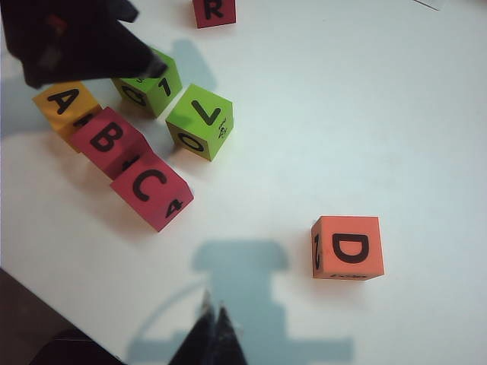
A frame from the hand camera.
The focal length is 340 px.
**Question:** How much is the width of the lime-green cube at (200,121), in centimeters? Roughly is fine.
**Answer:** I'd put it at 7 cm.

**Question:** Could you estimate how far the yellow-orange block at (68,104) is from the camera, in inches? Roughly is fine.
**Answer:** The yellow-orange block at (68,104) sits about 14 in away.

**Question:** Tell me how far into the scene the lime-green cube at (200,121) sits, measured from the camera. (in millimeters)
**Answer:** It's about 344 mm away.

